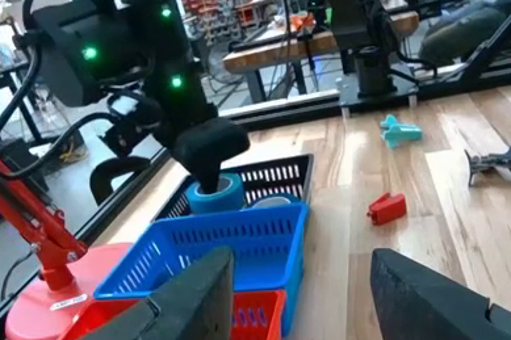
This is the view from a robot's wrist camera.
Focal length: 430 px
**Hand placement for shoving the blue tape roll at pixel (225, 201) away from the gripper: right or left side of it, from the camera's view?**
Right

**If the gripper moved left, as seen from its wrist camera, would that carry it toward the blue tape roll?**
Yes

